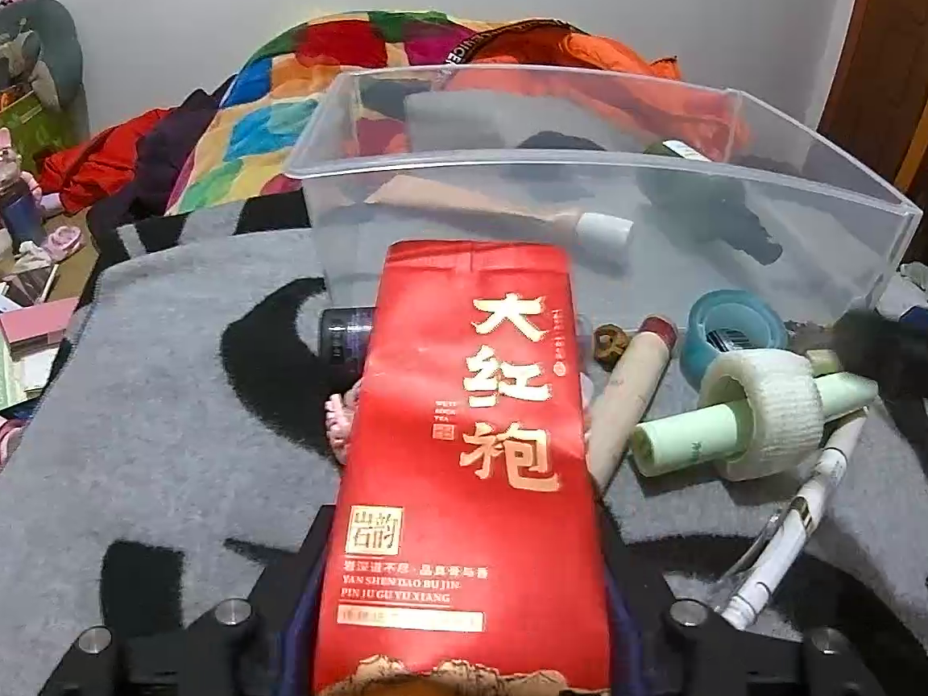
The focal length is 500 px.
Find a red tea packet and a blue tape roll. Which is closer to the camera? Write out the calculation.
Red tea packet: pixel (464, 636), depth ≈ 8.1 cm
Blue tape roll: pixel (724, 308), depth ≈ 16.3 cm
Depths: 8.1 < 16.3
Answer: red tea packet
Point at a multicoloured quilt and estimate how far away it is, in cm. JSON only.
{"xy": [241, 156], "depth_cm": 50.4}
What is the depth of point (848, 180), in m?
0.174
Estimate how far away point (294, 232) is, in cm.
22.8
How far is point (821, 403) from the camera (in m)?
0.115
